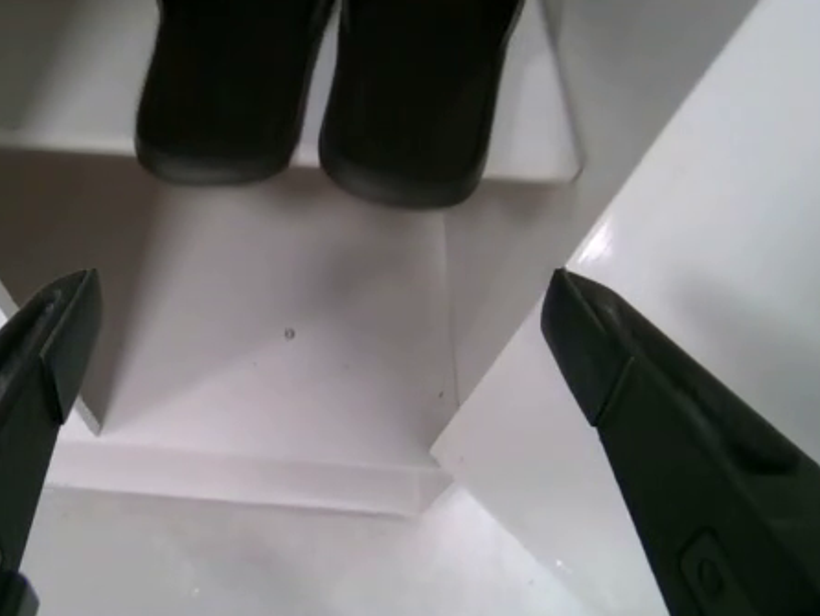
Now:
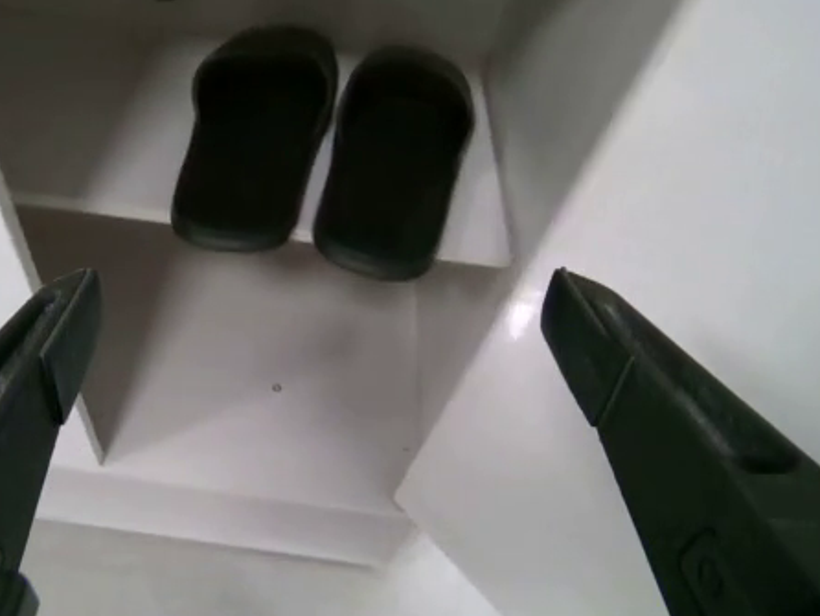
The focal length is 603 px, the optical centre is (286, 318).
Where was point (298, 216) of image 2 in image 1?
[300, 132]
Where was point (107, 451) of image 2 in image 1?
[103, 421]
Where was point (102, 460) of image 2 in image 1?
[98, 432]
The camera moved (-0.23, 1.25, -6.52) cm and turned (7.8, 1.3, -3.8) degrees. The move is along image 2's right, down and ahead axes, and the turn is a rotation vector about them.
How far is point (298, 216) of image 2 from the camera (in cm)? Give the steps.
Match in image 1: (300, 132)
Lens distortion: small
Without the rotation = (300, 132) rotated by (-7.8, -1.3, 3.8) degrees = (295, 220)
Shift in y = 220 − 216 = 4 px, too small to triangulate
Depth ≈ 31.4 cm
